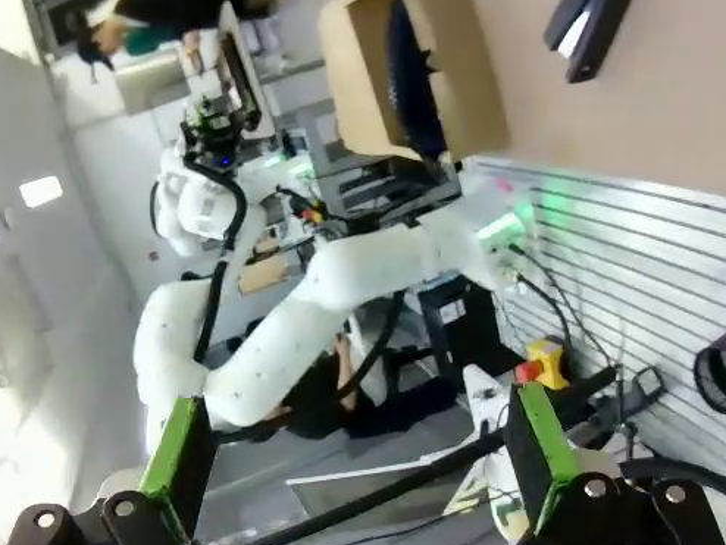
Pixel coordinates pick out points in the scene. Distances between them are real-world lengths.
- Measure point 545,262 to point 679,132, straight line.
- 55.3 cm
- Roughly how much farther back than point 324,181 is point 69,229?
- 181.0 cm
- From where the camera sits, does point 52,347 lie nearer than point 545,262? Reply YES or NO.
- NO
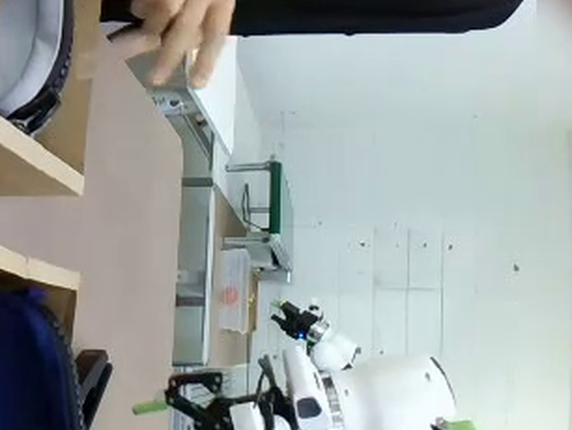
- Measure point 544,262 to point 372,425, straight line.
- 305.8 cm
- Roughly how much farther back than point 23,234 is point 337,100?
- 295.6 cm
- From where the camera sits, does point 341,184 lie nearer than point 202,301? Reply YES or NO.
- NO
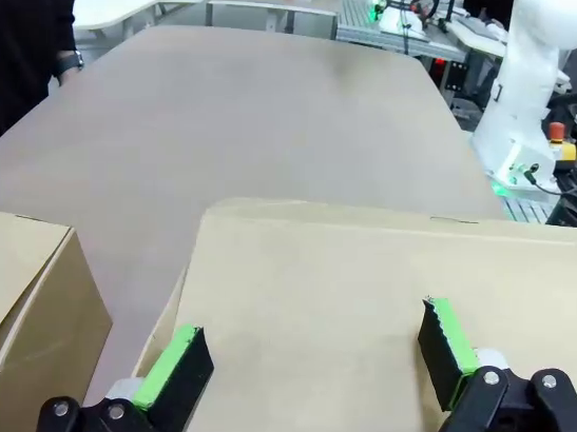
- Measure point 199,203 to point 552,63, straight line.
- 60.2 cm
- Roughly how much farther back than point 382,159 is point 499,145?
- 21.4 cm
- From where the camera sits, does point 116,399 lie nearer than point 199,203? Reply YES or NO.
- YES
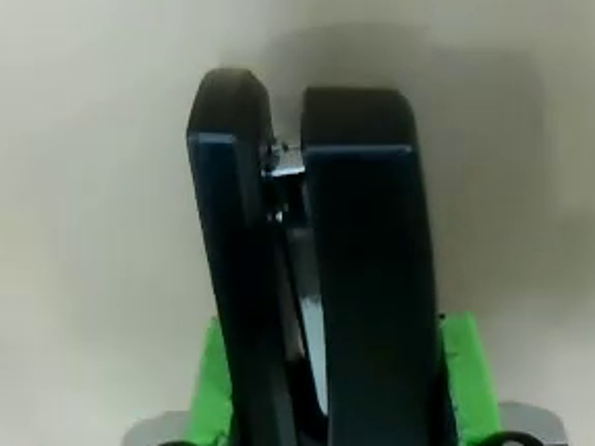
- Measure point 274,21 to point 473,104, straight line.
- 4.1 cm
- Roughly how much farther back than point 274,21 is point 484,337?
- 3.3 cm
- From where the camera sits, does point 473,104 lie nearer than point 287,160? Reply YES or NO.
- NO
